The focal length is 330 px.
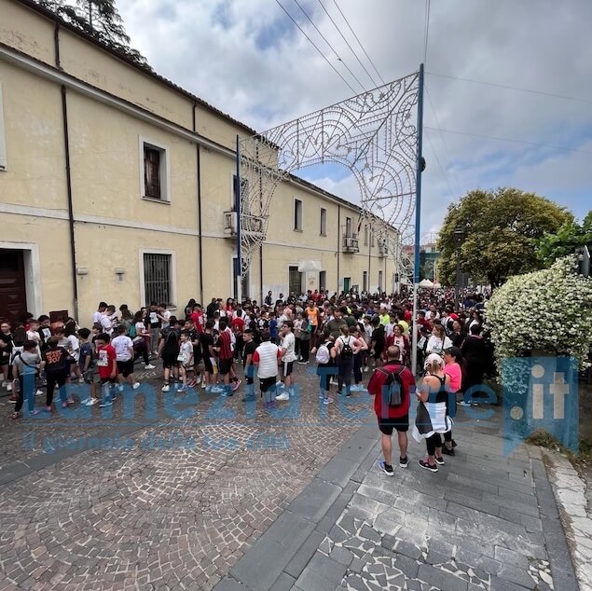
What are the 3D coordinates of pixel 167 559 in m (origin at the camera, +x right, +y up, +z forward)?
(-1.13, -2.33, 2.89)

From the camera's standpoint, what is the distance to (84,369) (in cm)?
691

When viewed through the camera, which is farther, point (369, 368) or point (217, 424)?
point (369, 368)

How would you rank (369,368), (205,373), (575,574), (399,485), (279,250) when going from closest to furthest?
(575,574), (399,485), (205,373), (369,368), (279,250)

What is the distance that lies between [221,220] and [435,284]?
76.0 feet

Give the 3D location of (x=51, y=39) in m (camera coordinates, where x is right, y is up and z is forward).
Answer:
(-6.37, 6.67, 8.55)

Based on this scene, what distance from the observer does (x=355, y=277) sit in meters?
27.1

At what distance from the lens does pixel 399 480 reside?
397cm

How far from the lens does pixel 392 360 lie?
4234mm

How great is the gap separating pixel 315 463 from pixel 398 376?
64.2 inches

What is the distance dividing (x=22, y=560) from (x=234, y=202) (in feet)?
43.2

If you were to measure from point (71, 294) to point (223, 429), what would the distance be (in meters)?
6.57

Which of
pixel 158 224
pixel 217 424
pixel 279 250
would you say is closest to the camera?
pixel 217 424

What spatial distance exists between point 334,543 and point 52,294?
9013 millimetres

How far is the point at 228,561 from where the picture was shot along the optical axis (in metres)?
2.87

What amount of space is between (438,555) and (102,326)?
8.07 metres

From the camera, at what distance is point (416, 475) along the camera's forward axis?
4047 mm

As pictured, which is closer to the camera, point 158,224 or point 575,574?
point 575,574

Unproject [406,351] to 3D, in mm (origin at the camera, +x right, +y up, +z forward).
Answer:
(2629, -1348, 7844)

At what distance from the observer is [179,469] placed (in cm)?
421

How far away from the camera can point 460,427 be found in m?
5.34

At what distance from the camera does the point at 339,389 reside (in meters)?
6.95

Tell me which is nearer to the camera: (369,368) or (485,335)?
(485,335)
